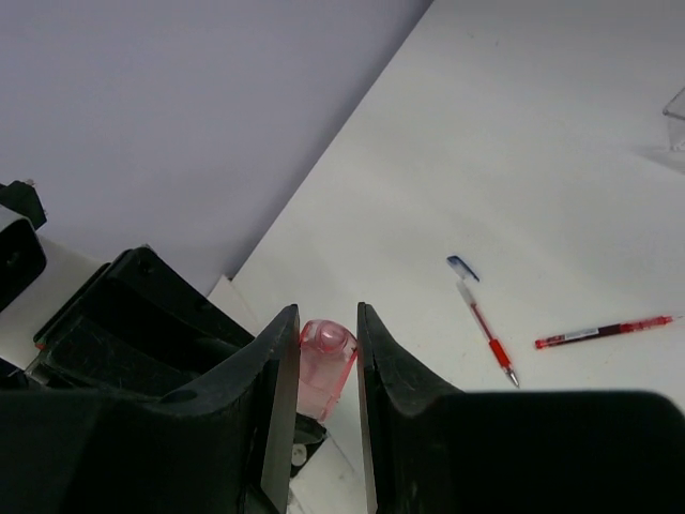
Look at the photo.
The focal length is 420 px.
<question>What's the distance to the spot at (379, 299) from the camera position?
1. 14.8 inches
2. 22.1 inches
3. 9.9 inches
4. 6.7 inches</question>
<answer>2</answer>
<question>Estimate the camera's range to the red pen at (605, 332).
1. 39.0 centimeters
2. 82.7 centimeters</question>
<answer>1</answer>
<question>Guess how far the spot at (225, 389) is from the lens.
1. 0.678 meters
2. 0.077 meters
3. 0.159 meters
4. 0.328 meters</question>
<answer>2</answer>
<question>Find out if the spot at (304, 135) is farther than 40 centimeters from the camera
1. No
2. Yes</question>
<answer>2</answer>
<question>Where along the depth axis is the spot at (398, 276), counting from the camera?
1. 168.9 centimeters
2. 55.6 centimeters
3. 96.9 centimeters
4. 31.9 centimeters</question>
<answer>2</answer>
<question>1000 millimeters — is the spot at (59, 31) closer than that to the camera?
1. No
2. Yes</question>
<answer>2</answer>
